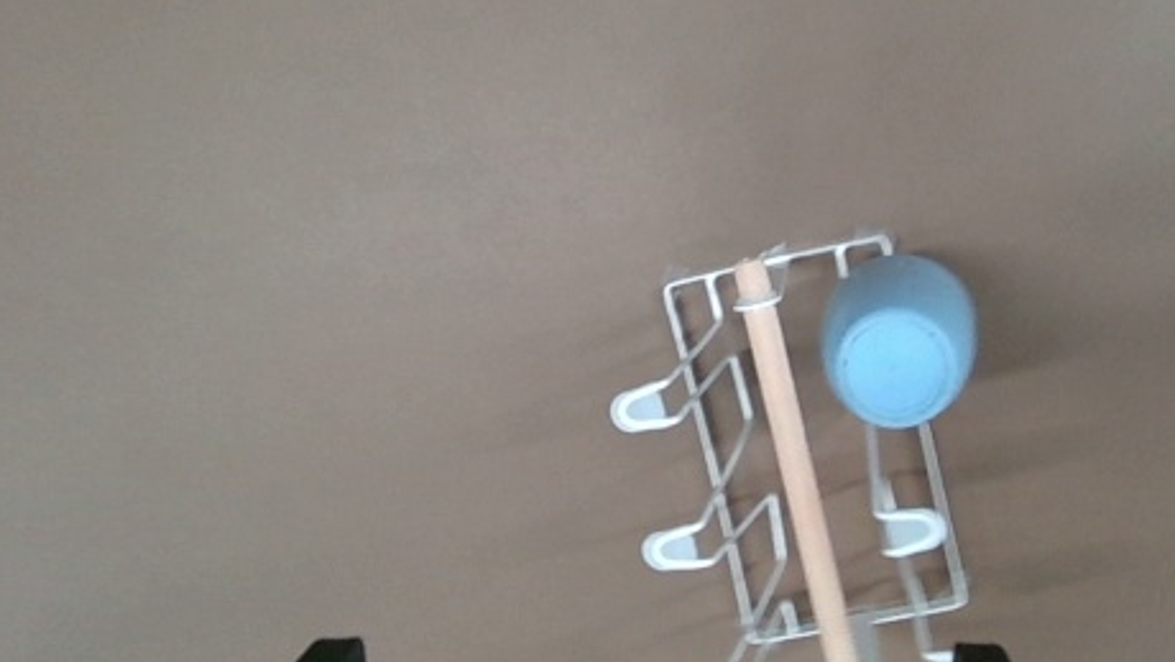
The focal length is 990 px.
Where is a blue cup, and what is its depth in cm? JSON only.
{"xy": [897, 336], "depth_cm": 42.5}
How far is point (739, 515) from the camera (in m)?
0.609
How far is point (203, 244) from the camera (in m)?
0.618
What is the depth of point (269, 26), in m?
0.592
